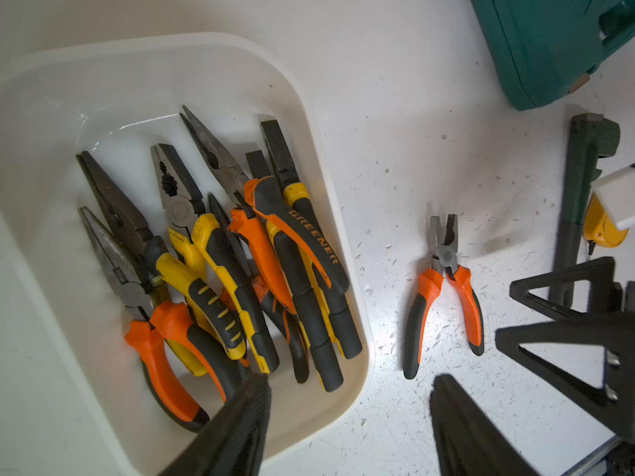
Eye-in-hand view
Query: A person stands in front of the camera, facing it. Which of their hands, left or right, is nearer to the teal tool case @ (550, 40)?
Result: Left.
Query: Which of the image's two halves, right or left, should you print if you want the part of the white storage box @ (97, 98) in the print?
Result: Left.
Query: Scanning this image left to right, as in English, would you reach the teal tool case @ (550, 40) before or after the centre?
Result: After.
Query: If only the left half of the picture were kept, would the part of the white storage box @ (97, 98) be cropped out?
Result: No.
